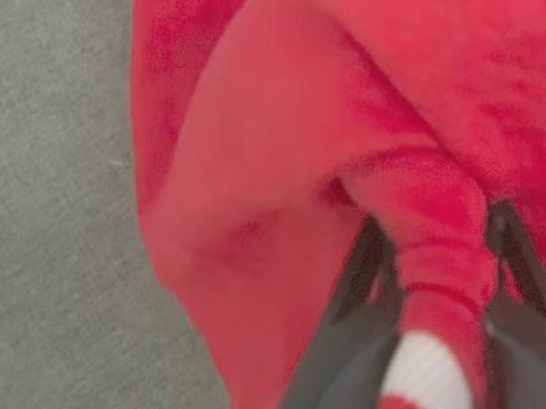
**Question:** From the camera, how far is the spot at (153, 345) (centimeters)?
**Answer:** 22.3

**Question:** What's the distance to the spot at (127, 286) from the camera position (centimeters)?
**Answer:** 22.5

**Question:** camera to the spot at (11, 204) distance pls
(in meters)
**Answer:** 0.233

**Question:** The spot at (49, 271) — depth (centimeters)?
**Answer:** 22.9

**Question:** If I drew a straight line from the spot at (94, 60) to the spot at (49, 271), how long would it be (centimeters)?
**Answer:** 6.6

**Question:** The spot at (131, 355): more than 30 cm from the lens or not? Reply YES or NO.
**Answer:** NO.

